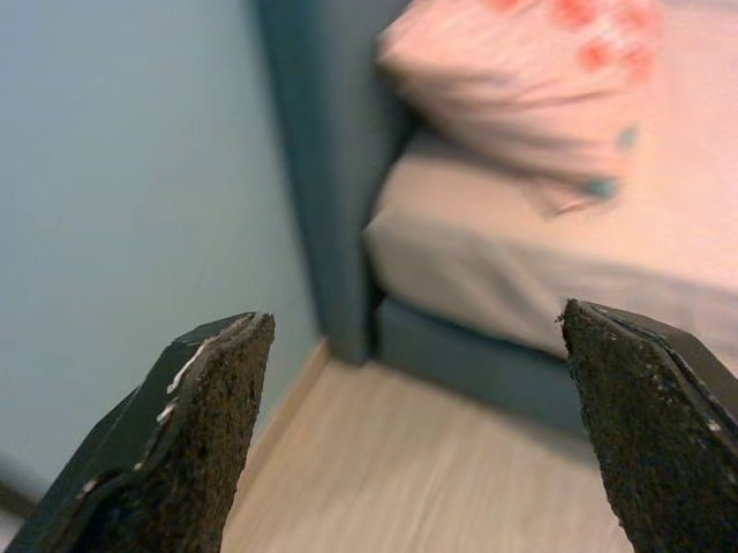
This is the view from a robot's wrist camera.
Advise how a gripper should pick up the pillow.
Pinch a soft corner gently.
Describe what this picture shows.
A blurry view between two dark gripper fingers shows a bed with a pale mattress and a pinkish pillow with red patterns, beside a light bluish wall and above a pale wood-look floor.
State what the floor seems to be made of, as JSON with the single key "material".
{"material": "wood or wood-look laminate"}
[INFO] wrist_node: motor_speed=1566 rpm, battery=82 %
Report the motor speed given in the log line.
1566 rpm
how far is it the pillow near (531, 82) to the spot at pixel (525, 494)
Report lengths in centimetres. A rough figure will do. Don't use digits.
Sixty-five centimetres
